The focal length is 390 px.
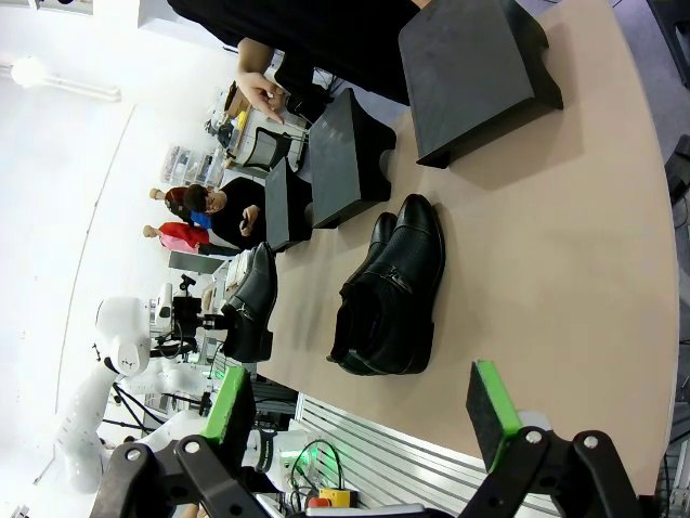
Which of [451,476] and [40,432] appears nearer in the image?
[451,476]

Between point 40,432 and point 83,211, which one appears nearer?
point 40,432

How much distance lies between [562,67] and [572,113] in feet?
0.253

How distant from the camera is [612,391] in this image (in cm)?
26.9

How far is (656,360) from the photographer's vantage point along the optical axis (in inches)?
9.43

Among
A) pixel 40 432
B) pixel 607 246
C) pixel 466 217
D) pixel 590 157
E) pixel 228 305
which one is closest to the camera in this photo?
pixel 607 246

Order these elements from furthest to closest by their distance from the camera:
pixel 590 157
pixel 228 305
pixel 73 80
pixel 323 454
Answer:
pixel 73 80 > pixel 323 454 > pixel 228 305 > pixel 590 157

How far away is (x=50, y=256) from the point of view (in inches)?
151.92

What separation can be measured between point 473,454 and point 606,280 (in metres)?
0.239

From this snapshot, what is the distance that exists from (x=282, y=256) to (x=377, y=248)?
729mm

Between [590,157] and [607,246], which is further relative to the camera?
[590,157]

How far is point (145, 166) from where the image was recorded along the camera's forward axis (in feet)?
16.198

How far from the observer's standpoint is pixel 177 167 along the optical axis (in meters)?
5.244

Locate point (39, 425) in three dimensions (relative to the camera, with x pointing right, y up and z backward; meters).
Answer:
(-3.569, -1.914, -3.248)

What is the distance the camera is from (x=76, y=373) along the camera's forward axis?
3.717 m

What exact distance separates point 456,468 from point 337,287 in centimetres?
43.9

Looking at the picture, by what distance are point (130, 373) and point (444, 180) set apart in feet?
2.438

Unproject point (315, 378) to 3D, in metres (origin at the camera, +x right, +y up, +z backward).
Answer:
(-0.063, -0.258, -0.817)

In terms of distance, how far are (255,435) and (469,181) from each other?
34.90 inches

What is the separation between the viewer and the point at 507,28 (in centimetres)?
38.1

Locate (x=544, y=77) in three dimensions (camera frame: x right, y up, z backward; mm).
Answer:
(235, 216, -387)

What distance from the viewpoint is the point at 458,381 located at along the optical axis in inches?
17.59

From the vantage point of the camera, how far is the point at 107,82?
4.440 m
